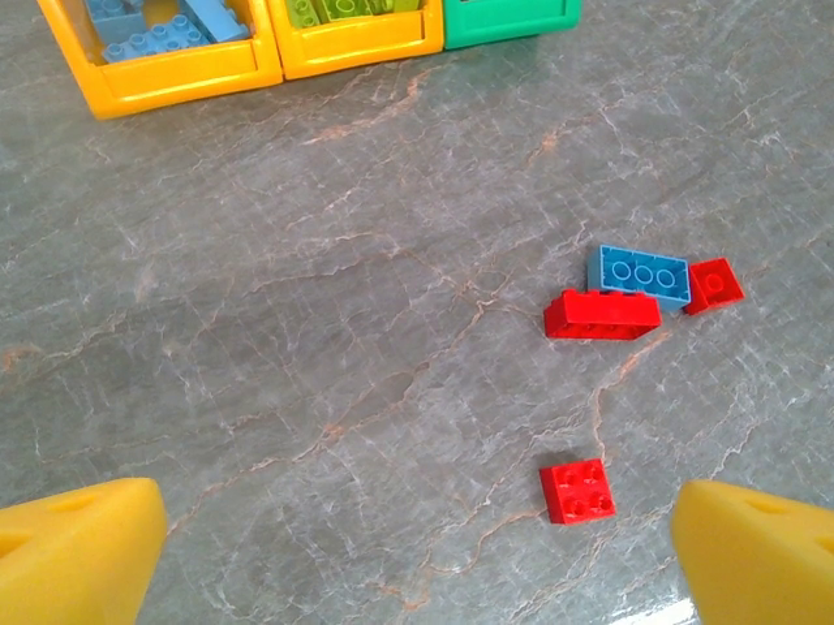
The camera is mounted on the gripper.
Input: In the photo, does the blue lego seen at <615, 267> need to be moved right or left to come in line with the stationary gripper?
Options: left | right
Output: left
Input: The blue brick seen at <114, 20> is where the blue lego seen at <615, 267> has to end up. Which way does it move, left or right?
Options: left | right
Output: left
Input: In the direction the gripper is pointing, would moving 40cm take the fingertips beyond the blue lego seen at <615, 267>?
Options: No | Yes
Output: Yes
